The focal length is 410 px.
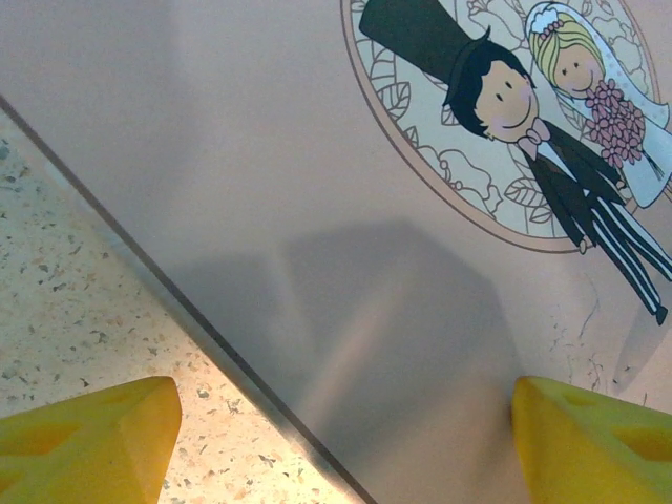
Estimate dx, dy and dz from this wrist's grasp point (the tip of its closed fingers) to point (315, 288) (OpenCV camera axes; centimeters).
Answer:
(-0.6, -2.6, 0.2)

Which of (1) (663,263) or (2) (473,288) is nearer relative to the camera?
(2) (473,288)

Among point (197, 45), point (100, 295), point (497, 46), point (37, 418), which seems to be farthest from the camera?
point (100, 295)

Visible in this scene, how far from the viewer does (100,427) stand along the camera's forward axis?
2.67 inches

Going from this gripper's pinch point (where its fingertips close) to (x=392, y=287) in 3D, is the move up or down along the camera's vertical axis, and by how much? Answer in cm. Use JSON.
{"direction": "up", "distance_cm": 2.5}

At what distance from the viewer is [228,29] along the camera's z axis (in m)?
0.099

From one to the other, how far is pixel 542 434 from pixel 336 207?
65mm

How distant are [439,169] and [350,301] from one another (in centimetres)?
4.3

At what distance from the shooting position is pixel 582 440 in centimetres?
6.8

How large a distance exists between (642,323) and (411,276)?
79mm

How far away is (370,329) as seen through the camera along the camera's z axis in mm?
98

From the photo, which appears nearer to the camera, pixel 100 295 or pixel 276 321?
pixel 276 321

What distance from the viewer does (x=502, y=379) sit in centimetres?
10.8

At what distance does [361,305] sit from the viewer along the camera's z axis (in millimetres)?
98

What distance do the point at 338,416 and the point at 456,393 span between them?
0.103 ft

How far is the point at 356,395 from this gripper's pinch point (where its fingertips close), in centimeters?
0.4

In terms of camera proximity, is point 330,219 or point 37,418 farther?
point 330,219

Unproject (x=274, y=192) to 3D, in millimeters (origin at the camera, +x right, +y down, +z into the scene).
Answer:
(-14, -14, 96)

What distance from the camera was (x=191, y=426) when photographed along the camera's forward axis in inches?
5.70

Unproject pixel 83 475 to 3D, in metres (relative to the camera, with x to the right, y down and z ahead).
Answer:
(-0.039, 0.034, 0.062)

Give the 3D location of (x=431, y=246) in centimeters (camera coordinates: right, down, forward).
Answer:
(2.5, -0.1, 10.6)

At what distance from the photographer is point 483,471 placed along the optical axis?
10.3cm

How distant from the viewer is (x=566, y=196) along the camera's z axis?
0.122 m

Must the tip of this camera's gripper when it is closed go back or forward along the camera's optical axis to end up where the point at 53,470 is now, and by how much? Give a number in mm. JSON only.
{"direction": "back", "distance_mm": 36}

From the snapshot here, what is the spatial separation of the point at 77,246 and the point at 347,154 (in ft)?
0.346

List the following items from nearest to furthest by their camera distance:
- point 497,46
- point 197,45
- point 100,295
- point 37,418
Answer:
1. point 37,418
2. point 197,45
3. point 497,46
4. point 100,295

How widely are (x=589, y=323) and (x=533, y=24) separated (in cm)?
9.5
